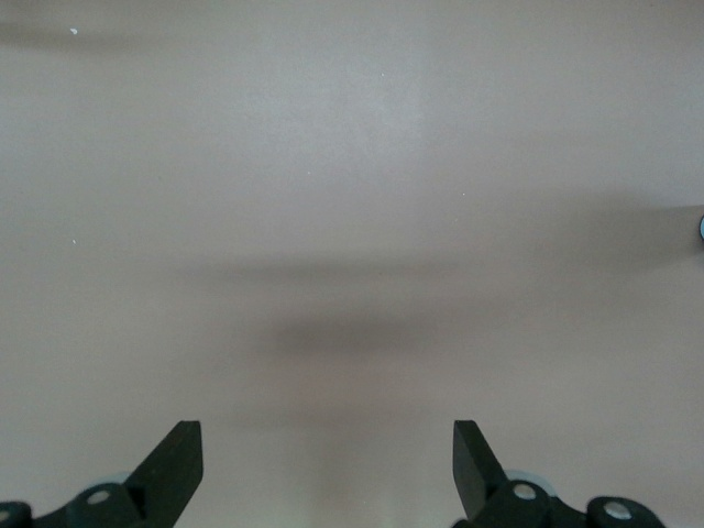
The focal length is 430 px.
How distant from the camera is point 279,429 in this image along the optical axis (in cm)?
61.5

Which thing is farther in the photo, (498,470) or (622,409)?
(622,409)

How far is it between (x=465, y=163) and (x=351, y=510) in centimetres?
53.8

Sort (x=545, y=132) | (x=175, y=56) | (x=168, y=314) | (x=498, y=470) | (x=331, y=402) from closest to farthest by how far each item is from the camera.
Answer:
(x=498, y=470) < (x=175, y=56) < (x=545, y=132) < (x=168, y=314) < (x=331, y=402)

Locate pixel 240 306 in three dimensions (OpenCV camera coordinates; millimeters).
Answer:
(-153, 50, 568)

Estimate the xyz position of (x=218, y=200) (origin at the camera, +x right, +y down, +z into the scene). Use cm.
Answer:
(-17.2, -8.5, 53.4)

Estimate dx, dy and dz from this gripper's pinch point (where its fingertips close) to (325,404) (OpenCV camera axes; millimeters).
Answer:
(-33, 131, 442)

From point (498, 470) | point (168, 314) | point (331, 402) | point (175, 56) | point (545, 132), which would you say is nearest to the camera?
point (498, 470)

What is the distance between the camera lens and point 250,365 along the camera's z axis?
0.59m

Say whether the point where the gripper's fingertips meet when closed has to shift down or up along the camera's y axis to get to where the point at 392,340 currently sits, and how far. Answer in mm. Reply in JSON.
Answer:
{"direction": "down", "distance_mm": 36}

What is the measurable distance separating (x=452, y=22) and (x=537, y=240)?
0.938ft

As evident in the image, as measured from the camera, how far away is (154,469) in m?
0.12

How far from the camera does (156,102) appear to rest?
50.4cm

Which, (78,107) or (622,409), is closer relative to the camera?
(78,107)

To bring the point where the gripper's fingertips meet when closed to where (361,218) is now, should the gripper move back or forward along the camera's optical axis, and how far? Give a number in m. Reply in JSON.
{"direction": "forward", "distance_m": 0.380}

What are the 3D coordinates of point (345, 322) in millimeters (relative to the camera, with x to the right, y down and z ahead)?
(-13, 73, 578)

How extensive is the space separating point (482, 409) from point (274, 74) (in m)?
0.53

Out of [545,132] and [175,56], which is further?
[545,132]

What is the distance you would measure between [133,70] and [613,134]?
58.5 cm

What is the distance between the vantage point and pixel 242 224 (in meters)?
0.54

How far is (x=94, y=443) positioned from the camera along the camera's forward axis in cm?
61.1

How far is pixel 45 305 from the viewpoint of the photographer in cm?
56.0

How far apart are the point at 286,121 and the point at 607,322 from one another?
19.98 inches

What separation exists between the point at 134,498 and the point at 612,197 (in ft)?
1.98

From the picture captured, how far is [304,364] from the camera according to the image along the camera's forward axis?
591 mm

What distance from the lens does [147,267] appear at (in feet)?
1.81

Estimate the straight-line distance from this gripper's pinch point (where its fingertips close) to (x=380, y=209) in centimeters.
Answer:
40.4
